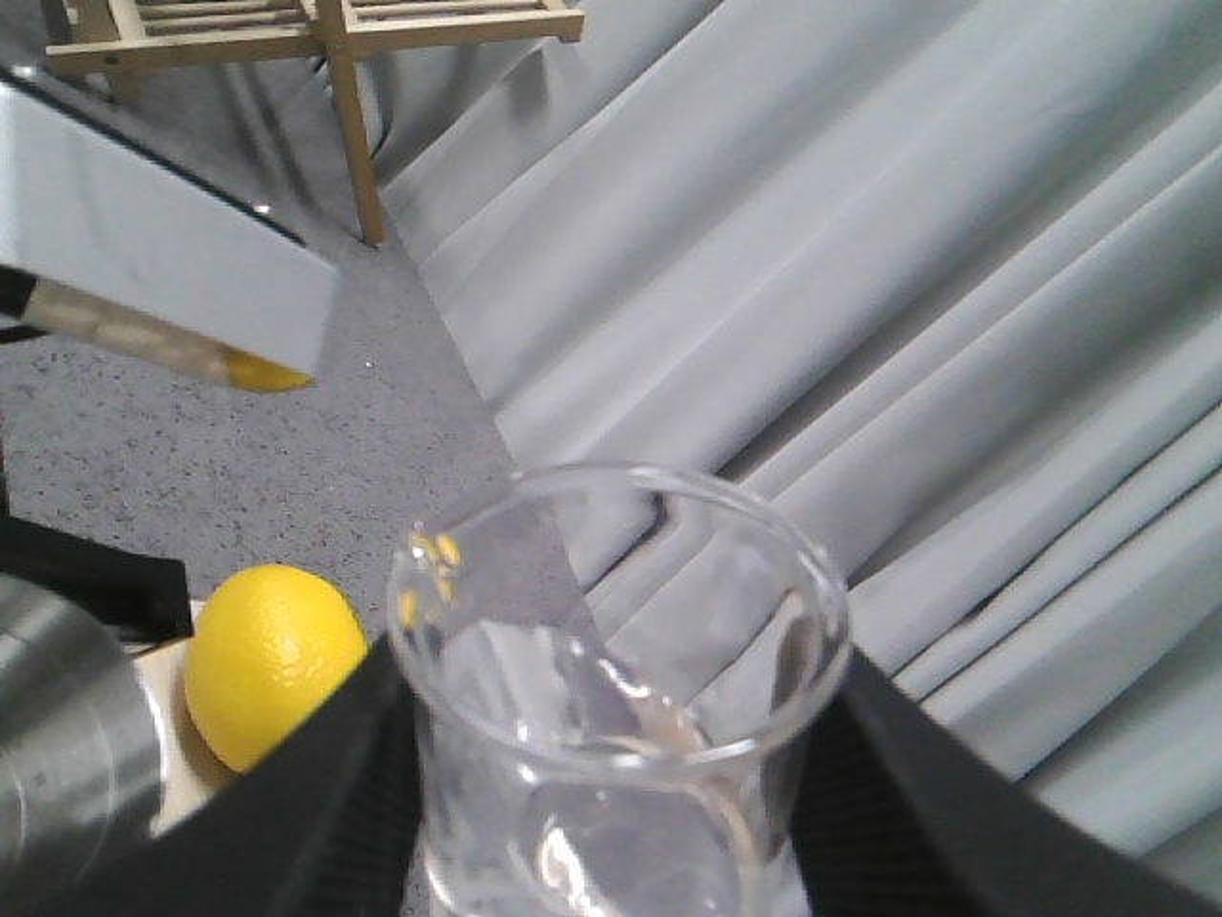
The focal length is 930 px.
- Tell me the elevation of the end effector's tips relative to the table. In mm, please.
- ~261 mm
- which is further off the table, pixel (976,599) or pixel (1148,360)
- pixel (1148,360)
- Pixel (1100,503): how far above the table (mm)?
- ~326 mm
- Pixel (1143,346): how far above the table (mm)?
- ~405 mm
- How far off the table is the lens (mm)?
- ~317 mm
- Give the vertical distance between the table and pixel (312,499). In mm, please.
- ~0 mm
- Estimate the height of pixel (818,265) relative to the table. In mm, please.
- ~291 mm
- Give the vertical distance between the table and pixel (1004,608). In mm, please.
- ~248 mm
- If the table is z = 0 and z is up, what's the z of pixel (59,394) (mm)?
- ~0 mm
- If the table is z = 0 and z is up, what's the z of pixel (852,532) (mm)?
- ~197 mm
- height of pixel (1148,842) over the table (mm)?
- ~232 mm
